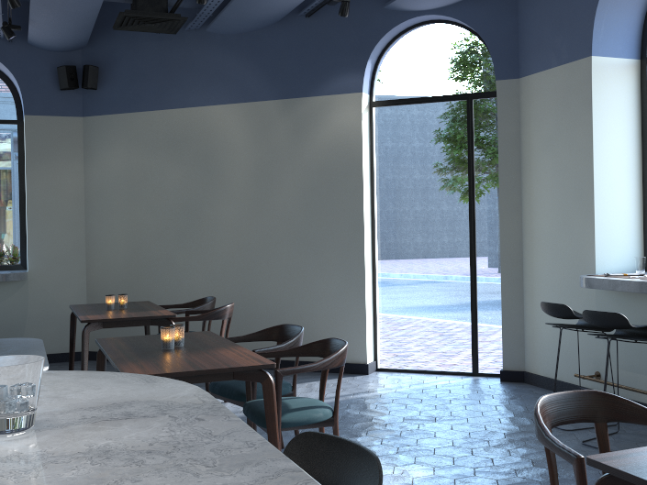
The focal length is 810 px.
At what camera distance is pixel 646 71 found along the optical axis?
246 inches

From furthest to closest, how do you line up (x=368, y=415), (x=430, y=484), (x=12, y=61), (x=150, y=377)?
(x=12, y=61) > (x=368, y=415) > (x=430, y=484) > (x=150, y=377)

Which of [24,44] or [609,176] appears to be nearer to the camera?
[609,176]

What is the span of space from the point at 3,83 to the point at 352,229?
446cm

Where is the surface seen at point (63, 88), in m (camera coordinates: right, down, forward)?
(-2.79, -1.66, 8.89)

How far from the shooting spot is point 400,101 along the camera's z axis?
25.4ft

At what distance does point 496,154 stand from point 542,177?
2.30 feet

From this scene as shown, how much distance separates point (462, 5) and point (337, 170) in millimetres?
1909

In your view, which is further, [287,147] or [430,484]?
[287,147]

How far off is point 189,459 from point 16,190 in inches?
352

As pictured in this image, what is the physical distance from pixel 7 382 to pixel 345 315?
6.68 metres

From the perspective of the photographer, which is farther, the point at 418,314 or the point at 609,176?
the point at 418,314

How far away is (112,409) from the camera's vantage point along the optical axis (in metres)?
1.35

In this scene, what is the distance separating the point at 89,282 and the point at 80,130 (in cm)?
168

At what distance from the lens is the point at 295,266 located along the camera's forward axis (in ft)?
26.3

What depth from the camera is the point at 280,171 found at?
8.07 meters

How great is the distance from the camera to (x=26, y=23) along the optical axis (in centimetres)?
887

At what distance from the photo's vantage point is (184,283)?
8.57m

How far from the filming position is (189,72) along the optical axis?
8.48 m

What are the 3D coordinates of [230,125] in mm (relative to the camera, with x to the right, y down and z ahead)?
(-938, -1192, 8292)

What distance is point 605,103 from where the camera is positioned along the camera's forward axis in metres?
6.20

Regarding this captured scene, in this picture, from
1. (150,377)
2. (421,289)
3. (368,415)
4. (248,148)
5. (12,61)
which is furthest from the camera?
(12,61)

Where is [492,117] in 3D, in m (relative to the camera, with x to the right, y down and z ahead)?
(1.55, -1.14, 7.38)
